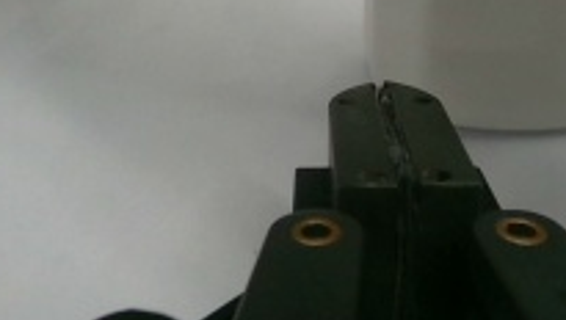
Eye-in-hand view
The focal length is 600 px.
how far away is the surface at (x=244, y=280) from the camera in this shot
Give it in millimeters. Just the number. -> 146
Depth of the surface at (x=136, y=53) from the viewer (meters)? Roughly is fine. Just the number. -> 0.19
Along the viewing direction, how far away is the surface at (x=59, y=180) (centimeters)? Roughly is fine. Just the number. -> 17
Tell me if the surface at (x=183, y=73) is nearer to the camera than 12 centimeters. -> no
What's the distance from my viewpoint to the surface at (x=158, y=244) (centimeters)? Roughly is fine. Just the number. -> 15
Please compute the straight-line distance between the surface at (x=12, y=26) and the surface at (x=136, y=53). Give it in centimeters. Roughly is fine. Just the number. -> 5
